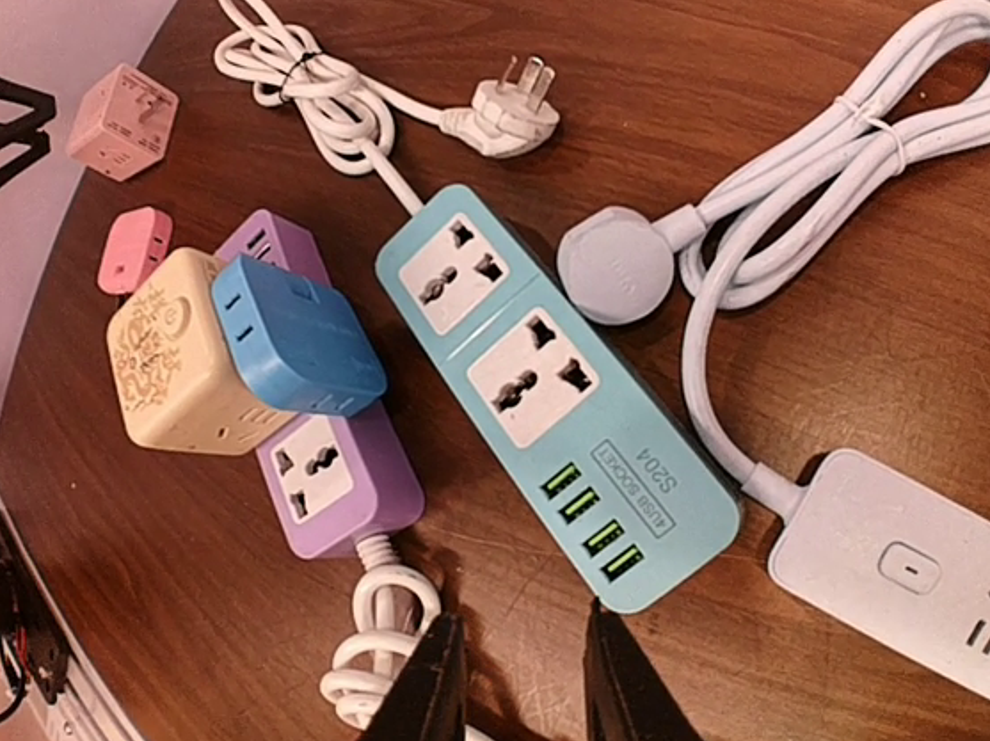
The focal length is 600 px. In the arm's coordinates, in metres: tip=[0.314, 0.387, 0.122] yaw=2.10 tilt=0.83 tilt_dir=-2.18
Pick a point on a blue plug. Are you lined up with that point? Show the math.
Blue plug: pixel (303, 354)
Where the gripper would land if lowered vertically: (638, 585)
Offset right in the picture ~ -0.091 m
Offset up in the picture ~ 0.071 m
Picture right, in the arm's axes = (cos(yaw), sin(yaw)) = (cos(2.10), sin(2.10)) = (-0.505, 0.863)
Picture up, in the arm's axes = (-sin(yaw), cos(yaw)) = (-0.863, -0.505)
Move = offset right * picture right + offset up * picture up = -0.091 * (-0.505, 0.863) + 0.071 * (-0.863, -0.505) = (-0.015, -0.114) m
Target = tip + move = (0.314, 0.387) + (-0.015, -0.114) = (0.299, 0.273) m
Distance to move = sqrt((-0.015)**2 + (-0.114)**2) = 0.115 m
Lined up (within 0.02 m)? 0.115 >= 0.02, so no
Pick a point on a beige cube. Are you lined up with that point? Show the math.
Beige cube: pixel (183, 395)
Where the gripper would land if lowered vertically: (638, 585)
Offset right in the picture ~ -0.125 m
Offset up in the picture ~ 0.056 m
Picture right, in the arm's axes = (cos(yaw), sin(yaw)) = (cos(2.10), sin(2.10)) = (-0.505, 0.863)
Picture up, in the arm's axes = (-sin(yaw), cos(yaw)) = (-0.863, -0.505)
Move = offset right * picture right + offset up * picture up = -0.125 * (-0.505, 0.863) + 0.056 * (-0.863, -0.505) = (0.015, -0.136) m
Target = tip + move = (0.314, 0.387) + (0.015, -0.136) = (0.329, 0.251) m
Distance to move = sqrt(0.015**2 + (-0.136)**2) = 0.137 m
Lined up (within 0.02 m)? 0.137 >= 0.02, so no
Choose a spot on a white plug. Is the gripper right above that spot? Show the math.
White plug: pixel (509, 119)
Where the gripper would land if lowered vertically: (638, 585)
Offset right in the picture ~ -0.035 m
Offset up in the picture ~ 0.163 m
Picture right, in the arm's axes = (cos(yaw), sin(yaw)) = (cos(2.10), sin(2.10)) = (-0.505, 0.863)
Picture up, in the arm's axes = (-sin(yaw), cos(yaw)) = (-0.863, -0.505)
Move = offset right * picture right + offset up * picture up = -0.035 * (-0.505, 0.863) + 0.163 * (-0.863, -0.505) = (-0.123, -0.113) m
Target = tip + move = (0.314, 0.387) + (-0.123, -0.113) = (0.191, 0.274) m
Distance to move = sqrt((-0.123)**2 + (-0.113)**2) = 0.167 m
Lined up (within 0.02 m)? 0.167 >= 0.02, so no
